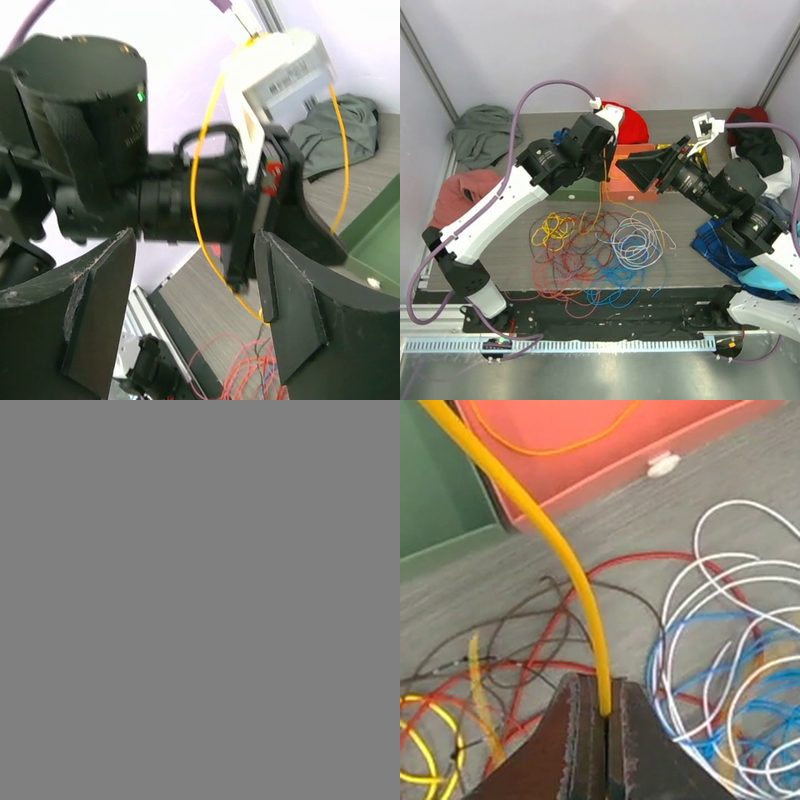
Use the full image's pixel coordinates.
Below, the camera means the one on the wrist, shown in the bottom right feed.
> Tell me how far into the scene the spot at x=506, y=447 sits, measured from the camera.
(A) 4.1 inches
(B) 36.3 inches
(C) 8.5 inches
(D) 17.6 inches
(D)
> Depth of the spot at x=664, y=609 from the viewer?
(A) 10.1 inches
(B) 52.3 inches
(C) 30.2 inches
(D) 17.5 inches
(D)
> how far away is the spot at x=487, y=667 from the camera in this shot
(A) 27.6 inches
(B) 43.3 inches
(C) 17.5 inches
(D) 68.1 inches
(C)
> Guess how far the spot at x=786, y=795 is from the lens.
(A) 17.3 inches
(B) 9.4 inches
(A)
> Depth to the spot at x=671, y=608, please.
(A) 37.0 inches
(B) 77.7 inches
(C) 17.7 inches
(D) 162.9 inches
(C)
